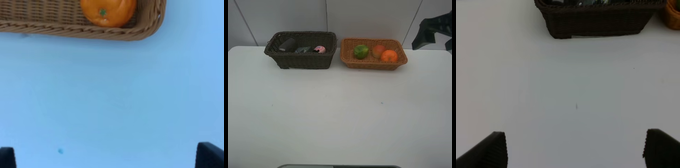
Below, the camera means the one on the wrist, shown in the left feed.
Does the orange at (x=107, y=9) lie left or right of the jaws? Easy: right.
In gripper coordinates, how is the basket at (x=70, y=31) offset from the fingertips? Roughly is fine. It's 4 centimetres left, 3 centimetres up and 24 centimetres forward.
how far ahead of the gripper tips is the orange at (x=107, y=9) along its axis
Roughly is fine. Around 25 centimetres forward.
Where does the orange at (x=107, y=9) lie vertically with respect to the gripper's line of approach, according to the wrist camera? Roughly is fine. Go 6 centimetres up.
